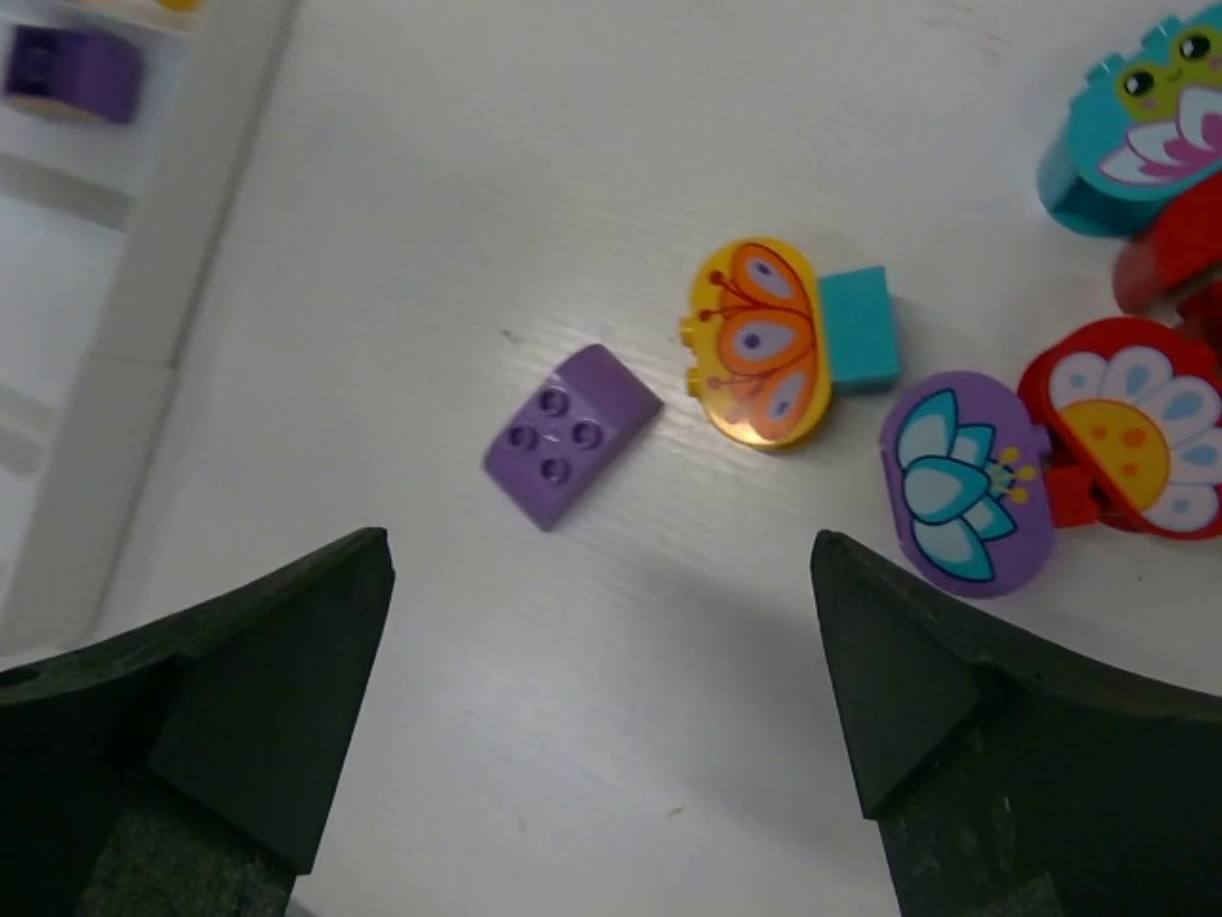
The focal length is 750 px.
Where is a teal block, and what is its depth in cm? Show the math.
Pixel: (860, 316)
Endpoints: (853, 272), (869, 389)
Span in the image = sqrt((869 - 853)^2 + (389 - 272)^2) = 118 px
True span: about 3.4 cm
Distance from the camera = focal length * true span / span in the image = 750 * 3.4 / 118 = 21.6 cm
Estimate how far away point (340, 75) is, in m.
0.302
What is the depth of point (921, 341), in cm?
23.9
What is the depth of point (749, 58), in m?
0.257
